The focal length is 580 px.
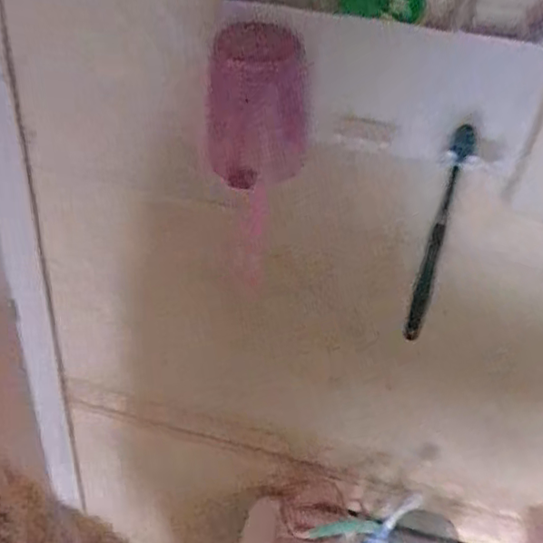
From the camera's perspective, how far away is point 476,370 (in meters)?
0.627

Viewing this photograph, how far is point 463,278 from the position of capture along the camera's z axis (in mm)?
556

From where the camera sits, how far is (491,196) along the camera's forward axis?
464 millimetres

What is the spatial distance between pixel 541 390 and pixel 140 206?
0.453 m

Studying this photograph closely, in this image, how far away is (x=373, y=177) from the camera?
488mm

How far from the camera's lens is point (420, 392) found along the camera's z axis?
68.0 centimetres

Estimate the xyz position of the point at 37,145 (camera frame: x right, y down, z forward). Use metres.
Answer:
(-0.234, -0.126, 0.582)

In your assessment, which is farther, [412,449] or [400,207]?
[412,449]

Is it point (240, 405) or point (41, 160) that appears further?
point (240, 405)

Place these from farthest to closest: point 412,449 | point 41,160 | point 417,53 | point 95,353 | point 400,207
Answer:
1. point 95,353
2. point 412,449
3. point 41,160
4. point 400,207
5. point 417,53

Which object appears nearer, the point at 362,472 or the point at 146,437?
the point at 362,472

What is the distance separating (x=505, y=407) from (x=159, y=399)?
1.425ft

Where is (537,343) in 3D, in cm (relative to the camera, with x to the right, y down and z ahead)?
(26.3, 7.1, 57.4)

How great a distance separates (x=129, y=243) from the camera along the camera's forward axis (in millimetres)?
656

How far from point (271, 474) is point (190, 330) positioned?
0.748ft

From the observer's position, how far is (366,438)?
0.719 metres

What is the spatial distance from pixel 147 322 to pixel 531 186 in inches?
18.71

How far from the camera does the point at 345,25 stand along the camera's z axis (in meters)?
0.375

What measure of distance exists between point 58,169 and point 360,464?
50.4 cm

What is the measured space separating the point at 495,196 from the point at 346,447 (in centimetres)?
39.7

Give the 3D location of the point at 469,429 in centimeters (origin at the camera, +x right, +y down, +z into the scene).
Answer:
(22.6, 17.9, 66.1)

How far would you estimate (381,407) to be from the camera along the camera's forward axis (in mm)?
705

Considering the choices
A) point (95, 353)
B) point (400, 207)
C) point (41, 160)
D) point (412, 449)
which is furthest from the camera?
point (95, 353)
